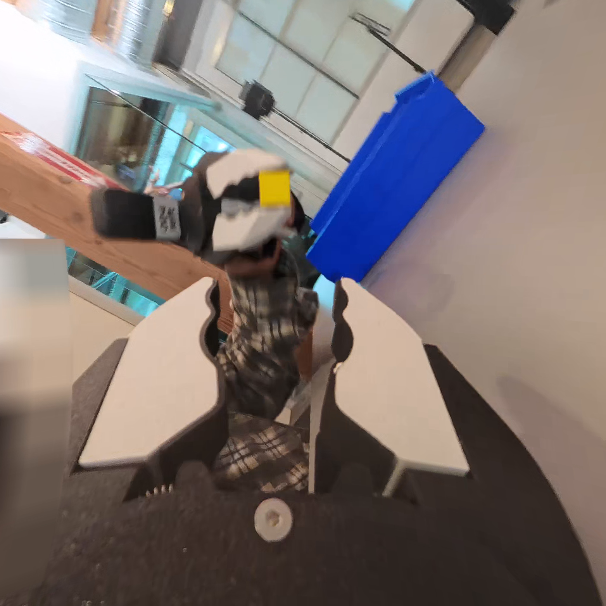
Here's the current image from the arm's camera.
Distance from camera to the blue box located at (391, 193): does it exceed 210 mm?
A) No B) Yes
B) Yes
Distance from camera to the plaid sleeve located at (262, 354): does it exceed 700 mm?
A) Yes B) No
B) No
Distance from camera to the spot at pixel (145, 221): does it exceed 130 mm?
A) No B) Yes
B) Yes
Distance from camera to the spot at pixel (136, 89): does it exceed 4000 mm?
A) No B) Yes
A) No
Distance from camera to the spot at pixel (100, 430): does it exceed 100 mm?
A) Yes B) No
B) No
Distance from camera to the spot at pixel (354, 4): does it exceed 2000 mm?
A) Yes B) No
A) Yes
